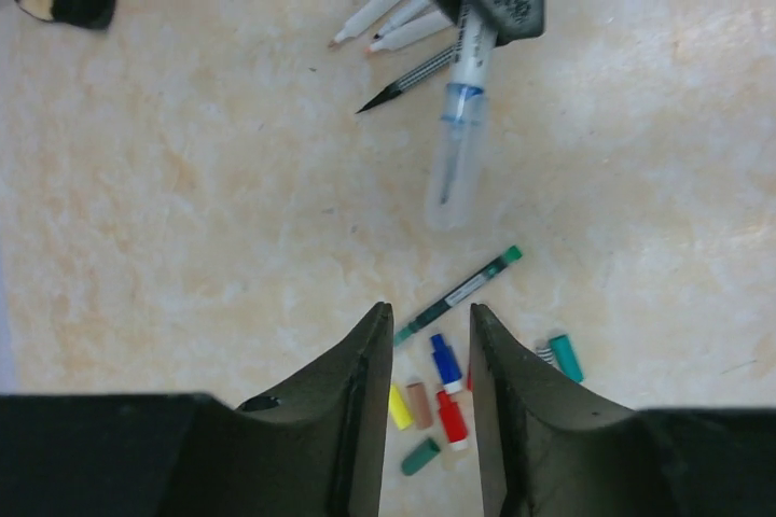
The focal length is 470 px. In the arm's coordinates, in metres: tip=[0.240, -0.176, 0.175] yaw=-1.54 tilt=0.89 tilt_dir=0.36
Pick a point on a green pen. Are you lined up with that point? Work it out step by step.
Green pen: at (501, 263)
Where the gripper would land if it went straight down: (526, 277)
Offset right in the picture ≈ -0.014 m
Offset up in the picture ≈ 0.009 m
Picture right, in the arm's axes = (cos(yaw), sin(yaw)) = (cos(-1.54), sin(-1.54)) = (0.031, -1.000)
Picture up, in the arm's axes = (-sin(yaw), cos(yaw)) = (1.000, 0.031)
Move = offset right × picture right + offset up × picture up = -0.014 × (0.031, -1.000) + 0.009 × (1.000, 0.031) = (0.009, 0.014) m
Target = tip + move = (0.240, -0.176) + (0.009, 0.014) = (0.249, -0.162) m
Length of the move = √(0.009² + 0.014²) = 0.017 m
Lined up (within 0.02 m)? 0.017 < 0.02, so yes
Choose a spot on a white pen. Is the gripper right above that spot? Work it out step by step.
White pen: at (421, 27)
Where the gripper would land if it went straight down: (526, 277)
Offset right in the picture ≈ -0.070 m
Offset up in the picture ≈ 0.169 m
Picture right, in the arm's axes = (cos(yaw), sin(yaw)) = (cos(-1.54), sin(-1.54)) = (0.031, -1.000)
Picture up, in the arm's axes = (-sin(yaw), cos(yaw)) = (1.000, 0.031)
Move = offset right × picture right + offset up × picture up = -0.070 × (0.031, -1.000) + 0.169 × (1.000, 0.031) = (0.167, 0.075) m
Target = tip + move = (0.240, -0.176) + (0.167, 0.075) = (0.407, -0.101) m
Length of the move = √(0.167² + 0.075²) = 0.183 m
Lined up (within 0.02 m)? 0.183 ≥ 0.02, so no
